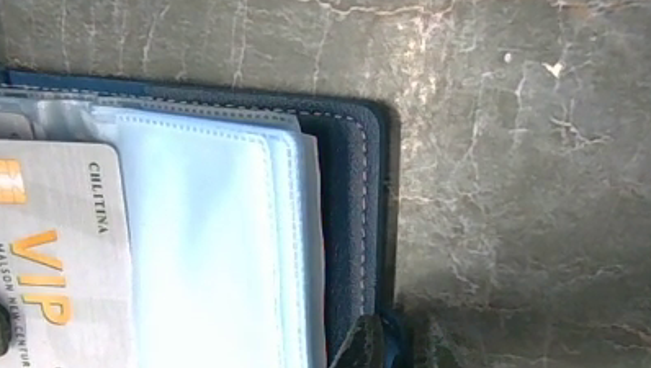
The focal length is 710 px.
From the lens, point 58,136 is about 17cm away.
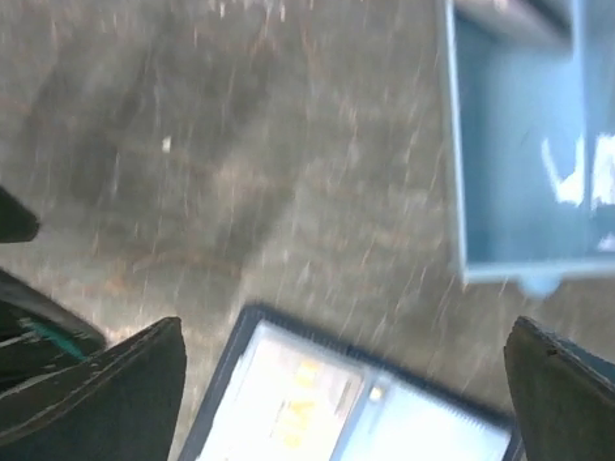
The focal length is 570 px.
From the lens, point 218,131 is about 30cm away.
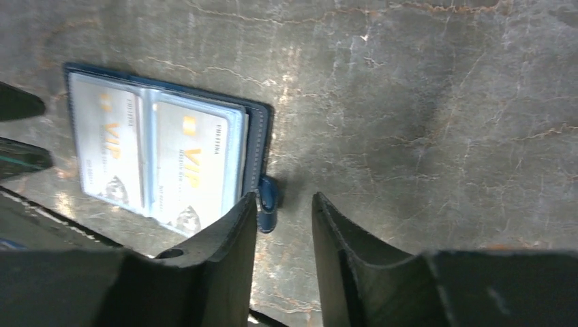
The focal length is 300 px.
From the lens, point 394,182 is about 15cm away.
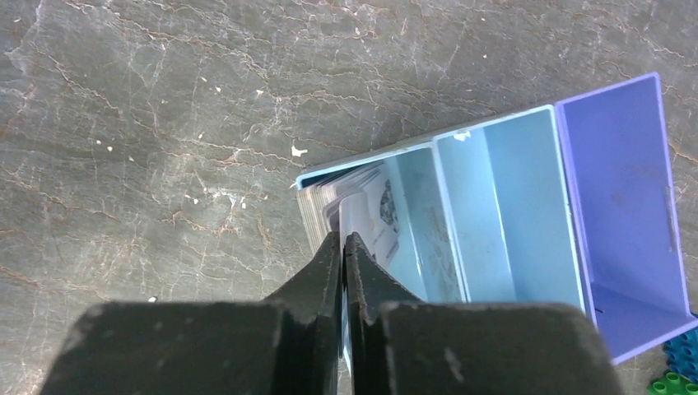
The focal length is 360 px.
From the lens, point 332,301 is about 8cm away.
